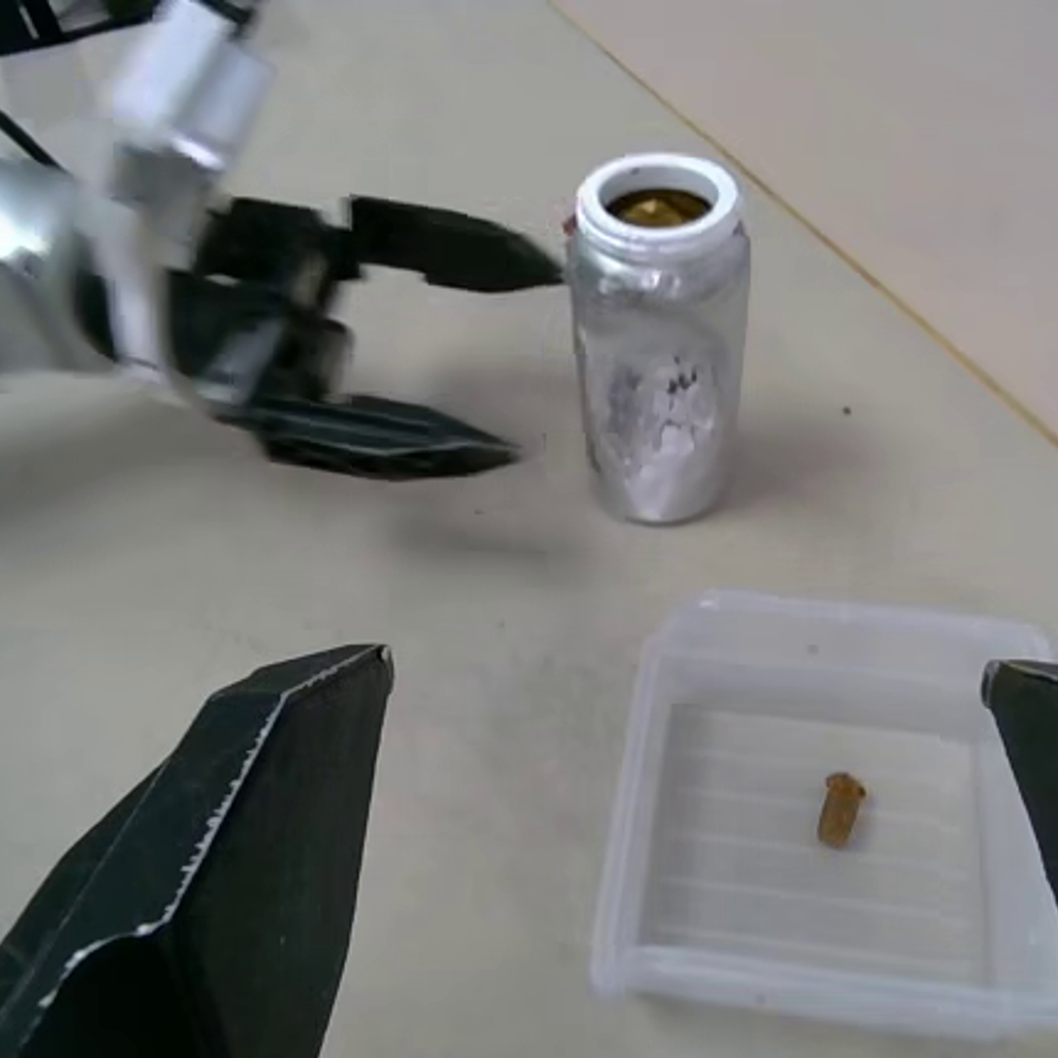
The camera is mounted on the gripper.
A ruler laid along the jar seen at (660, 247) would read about 111 mm.
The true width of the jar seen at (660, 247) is 50 mm.
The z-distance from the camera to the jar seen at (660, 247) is 261 mm.
